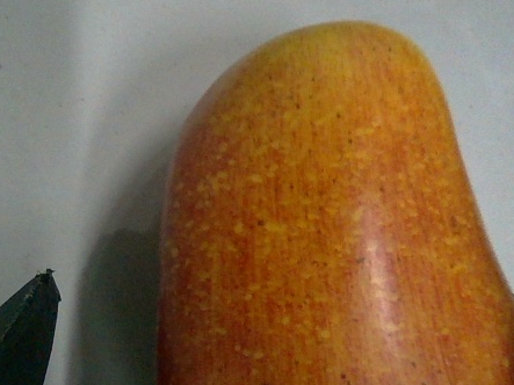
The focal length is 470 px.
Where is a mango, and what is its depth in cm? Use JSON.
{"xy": [339, 317], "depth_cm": 6.0}
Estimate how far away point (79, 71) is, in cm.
12.1
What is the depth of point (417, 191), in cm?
6.5
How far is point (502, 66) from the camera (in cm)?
12.8
